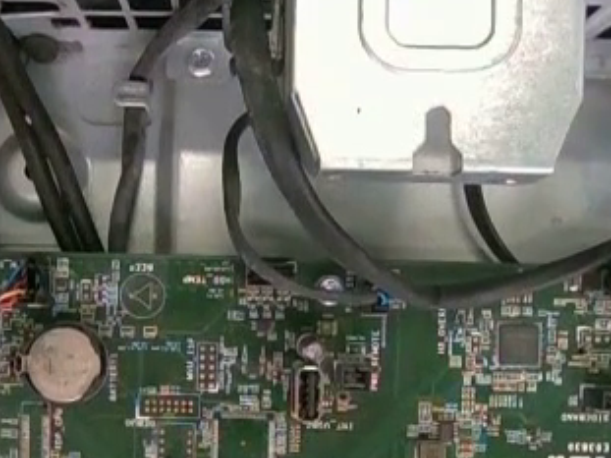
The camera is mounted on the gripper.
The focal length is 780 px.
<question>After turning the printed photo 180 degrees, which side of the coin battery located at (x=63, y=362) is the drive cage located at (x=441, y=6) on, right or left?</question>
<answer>left</answer>
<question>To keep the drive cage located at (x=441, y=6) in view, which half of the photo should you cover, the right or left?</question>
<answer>left</answer>
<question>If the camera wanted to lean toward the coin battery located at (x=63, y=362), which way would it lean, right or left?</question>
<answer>left</answer>
